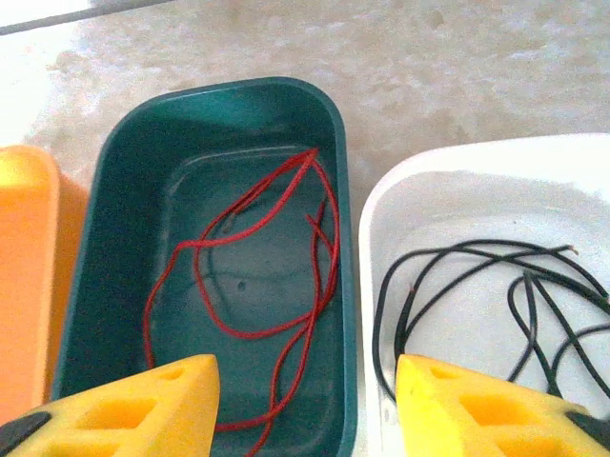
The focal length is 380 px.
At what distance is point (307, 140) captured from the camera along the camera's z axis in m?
0.276

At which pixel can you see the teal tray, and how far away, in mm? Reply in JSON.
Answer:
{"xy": [96, 287], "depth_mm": 228}

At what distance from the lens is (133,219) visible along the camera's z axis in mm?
266

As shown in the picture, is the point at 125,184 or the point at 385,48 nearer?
the point at 125,184

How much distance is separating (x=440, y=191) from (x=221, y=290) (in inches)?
6.38

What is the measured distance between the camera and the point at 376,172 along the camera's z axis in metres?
0.276

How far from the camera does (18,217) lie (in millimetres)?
322

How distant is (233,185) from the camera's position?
11.50 inches

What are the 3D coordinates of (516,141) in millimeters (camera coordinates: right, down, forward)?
(111, -48, 196)

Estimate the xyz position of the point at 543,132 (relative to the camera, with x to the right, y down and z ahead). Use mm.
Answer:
(167, -70, 261)

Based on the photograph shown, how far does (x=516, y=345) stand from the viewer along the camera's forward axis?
8.71 inches

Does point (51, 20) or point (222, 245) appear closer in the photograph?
point (222, 245)

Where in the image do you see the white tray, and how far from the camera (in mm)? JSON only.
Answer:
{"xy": [381, 219], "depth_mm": 211}

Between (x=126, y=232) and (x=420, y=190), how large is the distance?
196 millimetres

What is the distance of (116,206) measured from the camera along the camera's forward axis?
0.252 m

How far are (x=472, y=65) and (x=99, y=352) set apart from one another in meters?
0.331

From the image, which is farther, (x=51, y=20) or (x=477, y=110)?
(x=51, y=20)

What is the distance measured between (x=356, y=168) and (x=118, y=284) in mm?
184

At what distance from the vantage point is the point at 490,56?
0.288m
